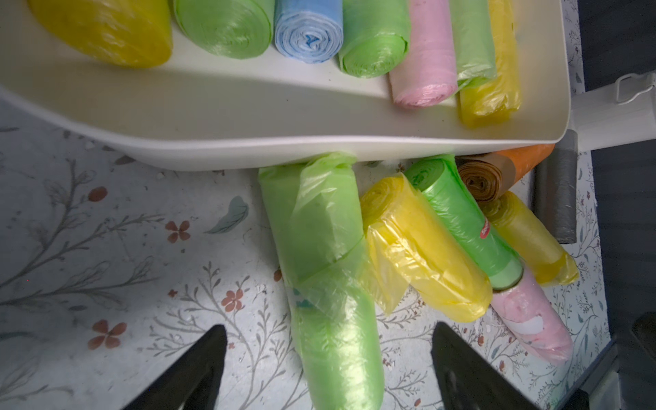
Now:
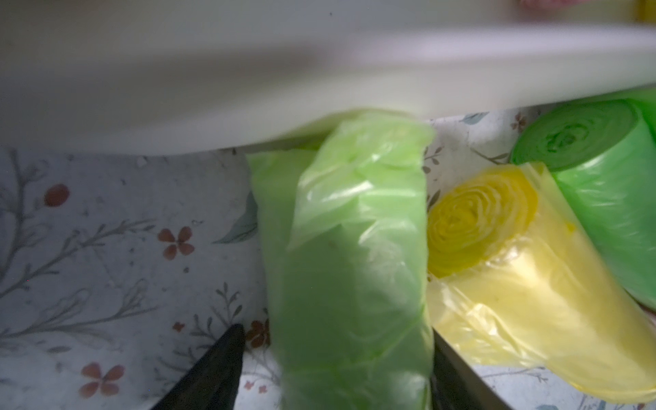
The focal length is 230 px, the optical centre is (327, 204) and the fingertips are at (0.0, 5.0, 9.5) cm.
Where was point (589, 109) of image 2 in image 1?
[429, 162]
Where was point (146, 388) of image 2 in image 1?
[142, 342]
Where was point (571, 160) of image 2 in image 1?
[422, 188]
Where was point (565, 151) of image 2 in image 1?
[420, 184]
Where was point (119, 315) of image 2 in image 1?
[129, 282]
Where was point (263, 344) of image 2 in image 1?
[234, 309]
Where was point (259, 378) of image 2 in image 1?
[230, 337]
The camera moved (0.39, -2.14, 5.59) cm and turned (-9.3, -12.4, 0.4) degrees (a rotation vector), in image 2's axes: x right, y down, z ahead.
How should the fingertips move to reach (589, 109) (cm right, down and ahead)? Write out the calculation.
In image 1: (429, 162)
Lens distortion: small
With the camera's turn undone = (429, 162) rotated by (9.3, 12.4, -0.4) degrees = (503, 112)
Disparity in x = 503 - 589 = -86 px
Pixels from centre = 503 - 327 = 176 px
Depth = (focal length * move right - pixels from centre * move ahead) / disparity = (230 * 0.39 - 176 * 5.59) / (-86) = (89.7 - 983.84) / (-86) = -894.14 / (-86) = 10.4 cm
Right of the camera: about 11.9 cm
Down from the camera: about -4.1 cm
From the fingertips = (right, down, depth) - fingertips = (11.9, -4.1, 10.4) - (0.0, 5.0, 9.5) = (11.9, -9.1, 0.9) cm
Between the fingers? no
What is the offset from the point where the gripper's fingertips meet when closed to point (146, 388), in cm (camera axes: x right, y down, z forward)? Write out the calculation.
In image 1: (142, 342)
Lens distortion: small
With the camera's turn undone = (142, 342) rotated by (9.3, 12.4, -0.4) degrees = (223, 283)
Disparity in y = 283 - 388 = -105 px
Pixels from centre = 283 - 204 = 79 px
Depth = (focal length * move down - pixels from centre * move ahead) / disparity = (230 * (-2.14) - 79 * 5.59) / (-105) = (-492.2 - 441.61) / (-105) = -933.81 / (-105) = 8.9 cm
Right of the camera: about -7.0 cm
Down from the camera: about 6.7 cm
From the fingertips = (right, down, depth) - fingertips = (-7.0, 6.7, 8.9) - (0.0, 5.0, 9.5) = (-7.0, 1.7, -0.6) cm
Between the fingers? no
